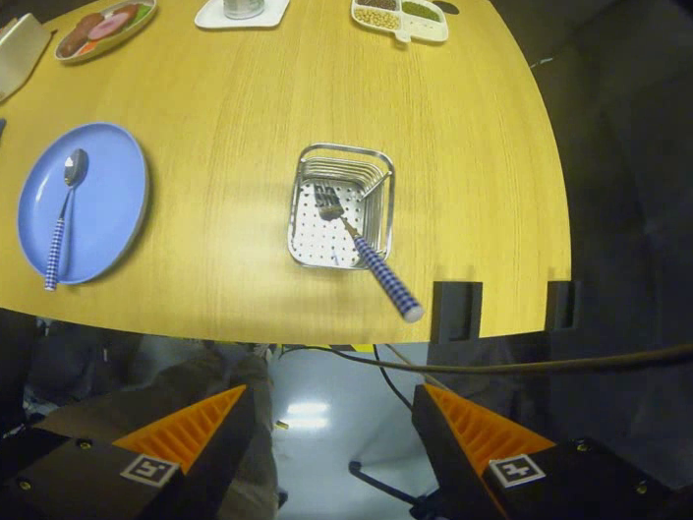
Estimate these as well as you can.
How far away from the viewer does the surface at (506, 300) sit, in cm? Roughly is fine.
Roughly 36 cm from the viewpoint.
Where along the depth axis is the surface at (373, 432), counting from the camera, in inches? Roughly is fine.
It's 40 in away.
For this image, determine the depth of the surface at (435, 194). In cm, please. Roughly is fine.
Looks like 35 cm.
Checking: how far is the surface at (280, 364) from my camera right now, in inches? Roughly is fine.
It's roughly 41 in from the lens.
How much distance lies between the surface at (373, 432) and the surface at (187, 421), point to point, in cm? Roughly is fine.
About 113 cm apart.
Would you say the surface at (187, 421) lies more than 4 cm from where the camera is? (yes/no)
yes
